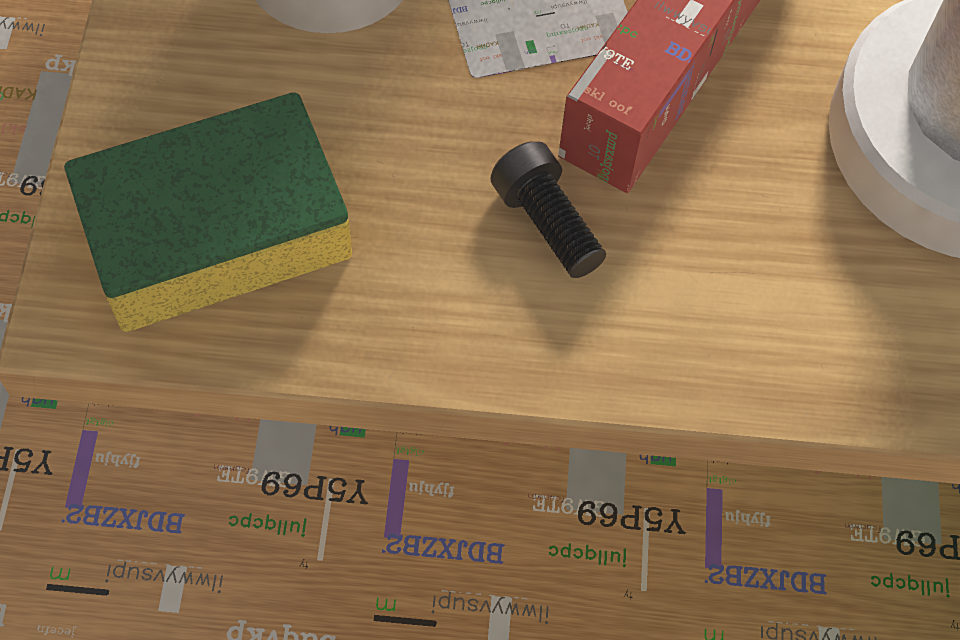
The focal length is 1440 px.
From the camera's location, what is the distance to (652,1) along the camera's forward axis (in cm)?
66.4

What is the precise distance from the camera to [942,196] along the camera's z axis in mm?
640

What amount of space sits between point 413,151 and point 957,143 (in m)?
0.248

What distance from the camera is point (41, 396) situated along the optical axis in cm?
65.1

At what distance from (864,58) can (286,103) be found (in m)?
0.269

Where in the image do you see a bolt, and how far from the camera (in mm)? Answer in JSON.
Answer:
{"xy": [547, 205], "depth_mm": 647}

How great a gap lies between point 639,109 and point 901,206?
12.8cm

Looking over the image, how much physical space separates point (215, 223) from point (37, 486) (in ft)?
2.662

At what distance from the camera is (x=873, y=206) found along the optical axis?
0.667 metres

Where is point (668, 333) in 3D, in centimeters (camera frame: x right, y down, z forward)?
(8.4, 0.6, 64.5)

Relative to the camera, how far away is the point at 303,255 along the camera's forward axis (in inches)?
25.07

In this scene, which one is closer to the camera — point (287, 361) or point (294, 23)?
point (287, 361)

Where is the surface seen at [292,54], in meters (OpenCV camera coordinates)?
(-0.092, -0.131, 0.707)

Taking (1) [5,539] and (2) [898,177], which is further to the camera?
(1) [5,539]

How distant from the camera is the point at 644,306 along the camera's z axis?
2.135ft

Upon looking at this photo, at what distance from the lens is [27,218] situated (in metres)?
1.473

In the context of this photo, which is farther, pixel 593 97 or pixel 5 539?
pixel 5 539

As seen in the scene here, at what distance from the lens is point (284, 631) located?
1292 millimetres
